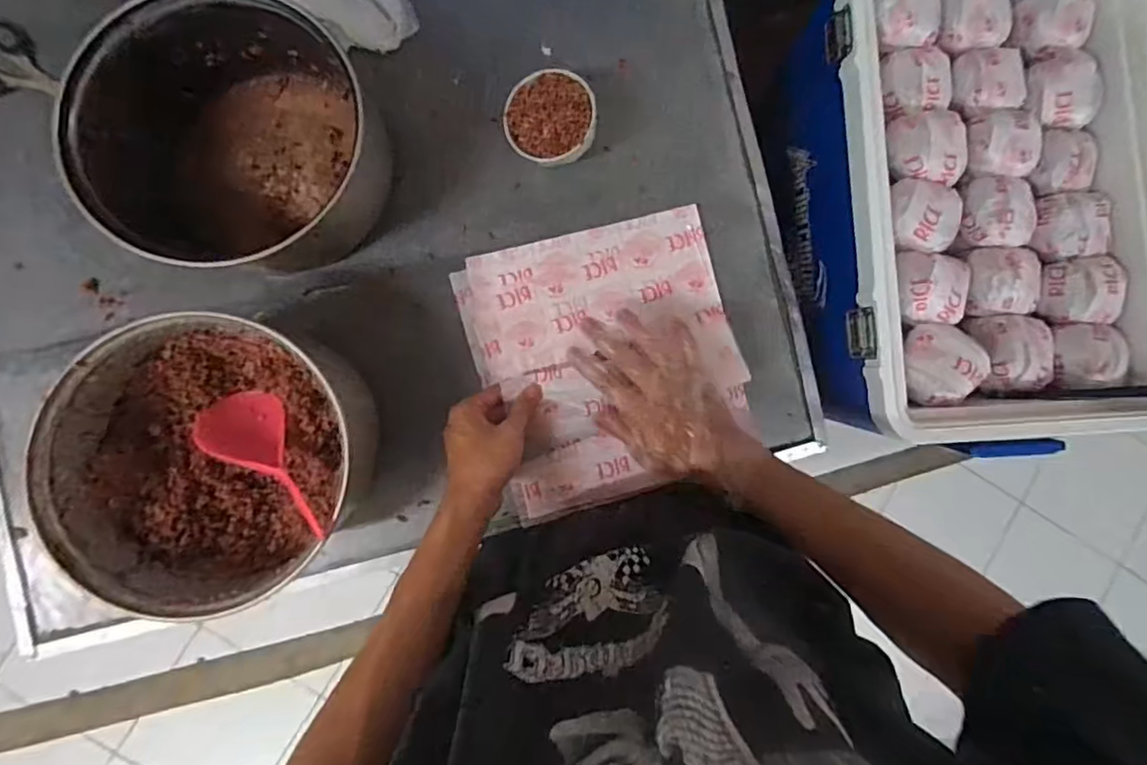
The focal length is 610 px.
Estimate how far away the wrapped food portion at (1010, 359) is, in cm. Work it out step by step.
Edges: (964, 330), (1051, 330)
Actual size: about 8.8 cm
Size in pixels = 1051 - 964 = 87 px
Depth = focal length * actual size / size in pixels = 610 * 8.8 / 87 = 61.7 cm
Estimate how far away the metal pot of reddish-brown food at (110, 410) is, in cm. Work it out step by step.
Edges: (24, 465), (374, 465)
Actual size: about 30.2 cm
Size in pixels = 374 - 24 = 350 px
Depth = focal length * actual size / size in pixels = 610 * 30.2 / 350 = 52.6 cm
